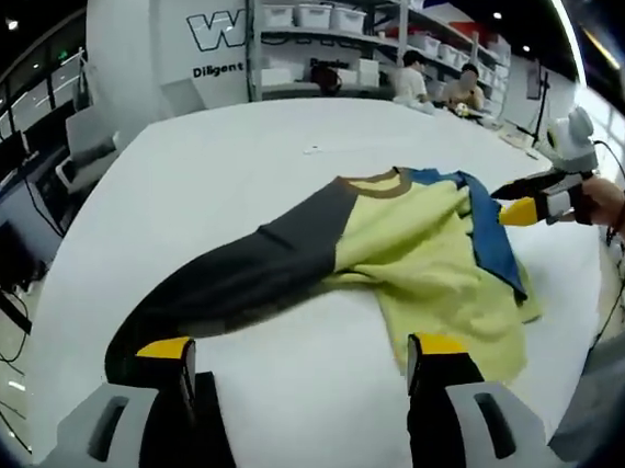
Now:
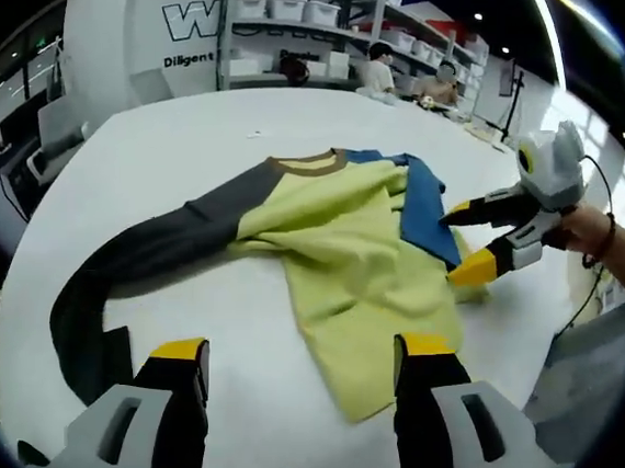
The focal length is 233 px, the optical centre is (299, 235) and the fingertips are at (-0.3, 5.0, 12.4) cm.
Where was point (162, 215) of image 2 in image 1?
[234, 242]
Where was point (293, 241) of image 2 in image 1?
[389, 274]
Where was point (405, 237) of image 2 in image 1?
[480, 264]
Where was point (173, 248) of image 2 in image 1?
[266, 282]
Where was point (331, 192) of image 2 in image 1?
[412, 218]
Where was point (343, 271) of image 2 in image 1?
[436, 302]
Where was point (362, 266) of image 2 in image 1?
[455, 298]
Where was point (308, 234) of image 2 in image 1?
[405, 266]
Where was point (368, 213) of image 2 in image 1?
[447, 240]
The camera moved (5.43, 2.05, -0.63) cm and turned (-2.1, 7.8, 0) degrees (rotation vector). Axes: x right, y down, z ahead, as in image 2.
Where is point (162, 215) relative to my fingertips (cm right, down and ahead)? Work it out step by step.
Same point in image 1: (234, 242)
Lens distortion: too large to triangulate
Depth ≈ 22.7 cm
Right of the camera ≈ -15.3 cm
Down from the camera ≈ -2.3 cm
From the fingertips = (right, down, depth) - fingertips = (-15.3, -2.3, 22.7) - (-0.3, 5.0, 12.4) = (-15.0, -7.3, 10.3) cm
Between the fingers? no
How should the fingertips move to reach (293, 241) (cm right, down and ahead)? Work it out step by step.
Same point in image 1: (389, 274)
Lens distortion: too large to triangulate
Depth ≈ 19.3 cm
Right of the camera = (x - centre x) · depth / focal length = (293 - 299) · 19.3 / 233 = -0.5 cm
Down from the camera = (y - centre y) · depth / focal length = (241 - 235) · 19.3 / 233 = 0.5 cm
From the fingertips = (right, down, depth) - fingertips = (-0.5, 0.5, 19.3) - (-0.3, 5.0, 12.4) = (-0.2, -4.5, 6.9) cm
Between the fingers? no
